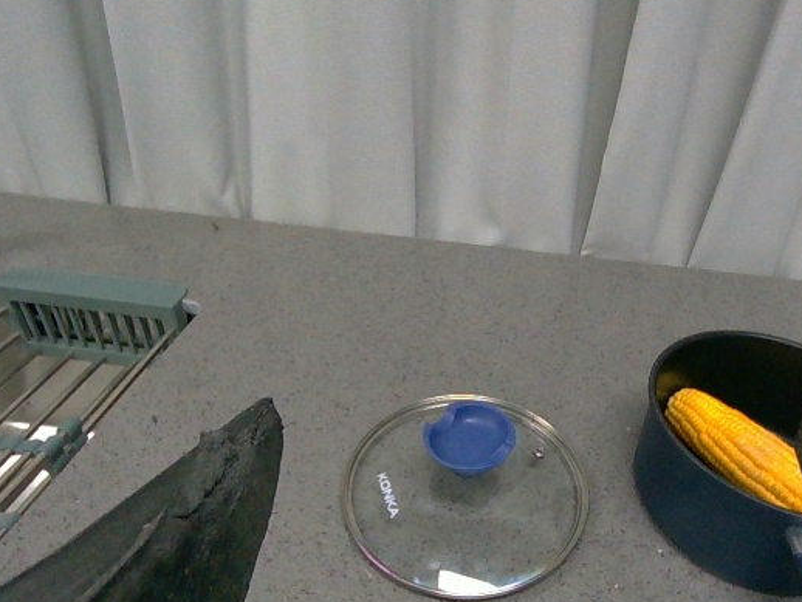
sideways and up-down fingertip shift to the lid ... 0.018 m left, 0.257 m down
sideways and up-down fingertip shift to the pot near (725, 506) ... 0.132 m right, 0.207 m down
the lid forward separation from the gripper tips along the approach axis ... 0.226 m
gripper advance to level with the pot ... 0.168 m
